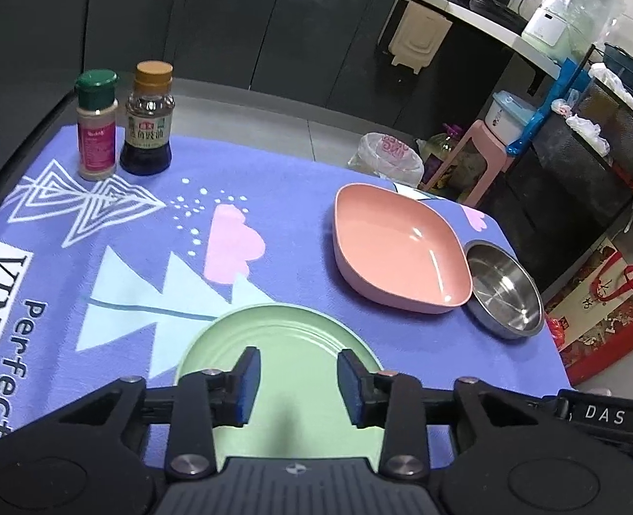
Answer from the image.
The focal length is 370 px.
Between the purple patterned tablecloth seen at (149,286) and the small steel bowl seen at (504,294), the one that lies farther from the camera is the small steel bowl.
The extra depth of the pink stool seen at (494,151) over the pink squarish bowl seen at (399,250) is 69 centimeters.
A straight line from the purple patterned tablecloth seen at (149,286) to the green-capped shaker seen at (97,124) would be 14 centimeters long.
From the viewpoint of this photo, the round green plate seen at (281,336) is 24 centimeters away.
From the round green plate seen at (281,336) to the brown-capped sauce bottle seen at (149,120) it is 21 centimeters.
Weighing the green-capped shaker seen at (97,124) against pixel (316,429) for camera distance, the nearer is pixel (316,429).
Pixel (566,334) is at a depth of 86 centimeters.
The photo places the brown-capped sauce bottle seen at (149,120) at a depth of 27 centimeters.
